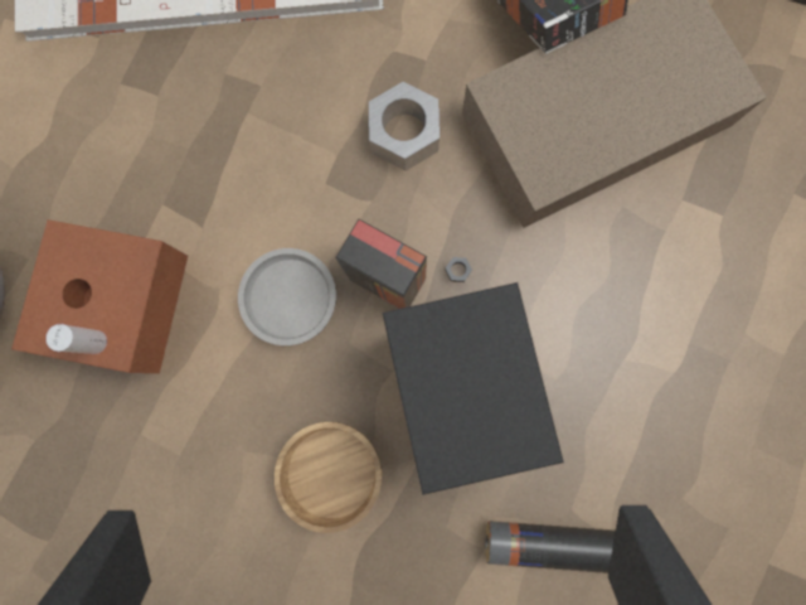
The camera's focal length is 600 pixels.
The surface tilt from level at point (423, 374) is 0 degrees.
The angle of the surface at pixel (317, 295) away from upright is 90 degrees.
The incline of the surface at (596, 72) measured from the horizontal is 0 degrees.
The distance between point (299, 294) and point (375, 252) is 7.9 centimetres.
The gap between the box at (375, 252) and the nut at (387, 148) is 5.0 centimetres.
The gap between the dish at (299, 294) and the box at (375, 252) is 0.8 centimetres.
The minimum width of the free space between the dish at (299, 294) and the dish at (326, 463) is 4.4 centimetres.
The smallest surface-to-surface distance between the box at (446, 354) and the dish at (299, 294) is 3.4 centimetres.
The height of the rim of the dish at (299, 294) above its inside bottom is 0.7 centimetres.
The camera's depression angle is 82 degrees.
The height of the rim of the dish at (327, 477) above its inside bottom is 1.3 centimetres.
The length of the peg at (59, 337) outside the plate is 3.0 centimetres.
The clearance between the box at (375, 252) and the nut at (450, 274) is 1.2 centimetres.
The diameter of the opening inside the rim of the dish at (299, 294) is 4.8 centimetres.
